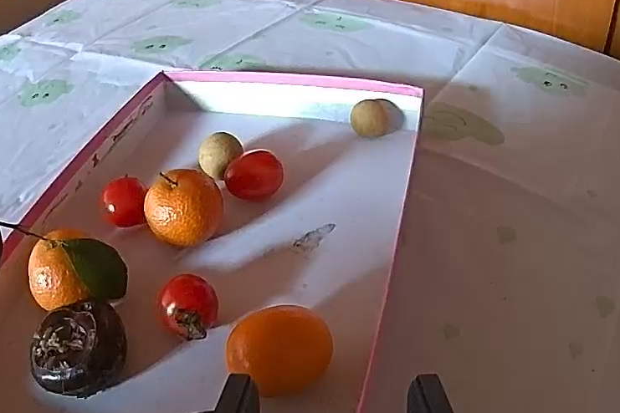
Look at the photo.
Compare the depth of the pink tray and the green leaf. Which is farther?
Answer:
pink tray
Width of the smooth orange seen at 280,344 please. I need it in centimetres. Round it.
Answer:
4
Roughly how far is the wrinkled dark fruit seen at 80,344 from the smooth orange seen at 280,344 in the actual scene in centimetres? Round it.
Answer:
8
